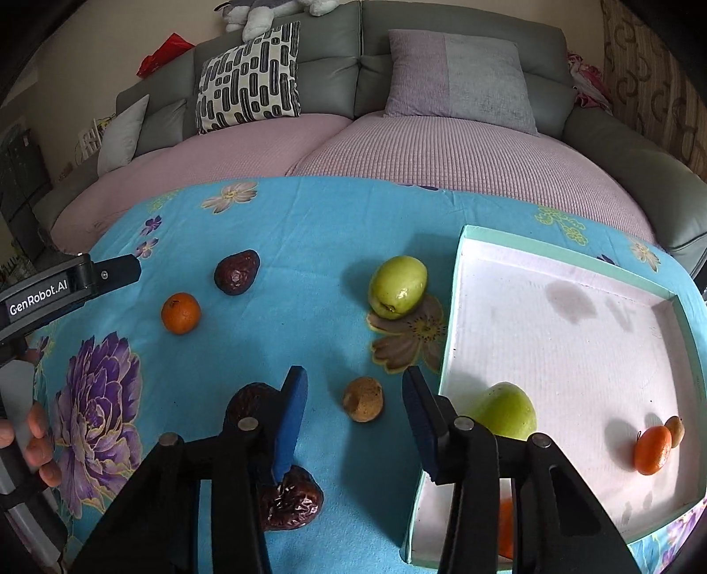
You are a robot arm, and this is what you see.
Question: Please estimate how far the point at (227, 412) lies from the point at (246, 149). (Unit: centimeters) Just the number.
Answer: 55.6

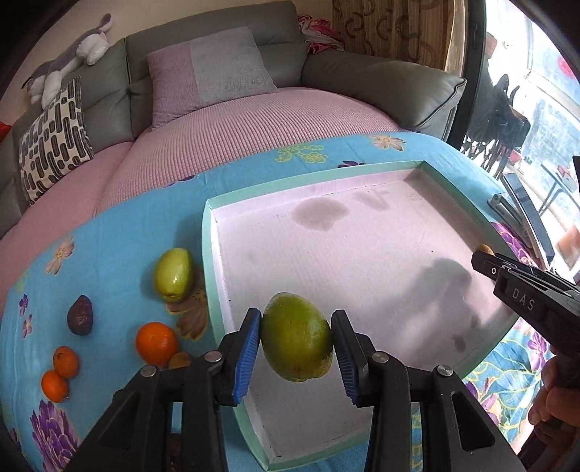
Question: Please estimate how far the point at (171, 211) lies from the point at (192, 407). (Unit: centimeters) Just the number.
Answer: 25.7

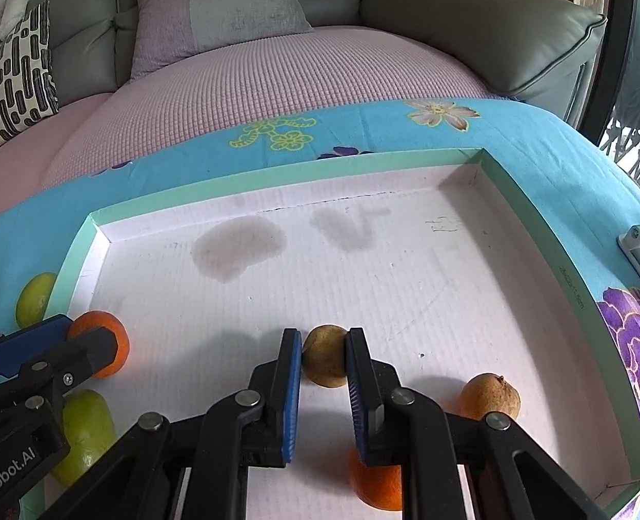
Question: Please estimate how far the point at (562, 381) lies from the point at (221, 308). (Unit: centimeters) Just the number.
Answer: 18.4

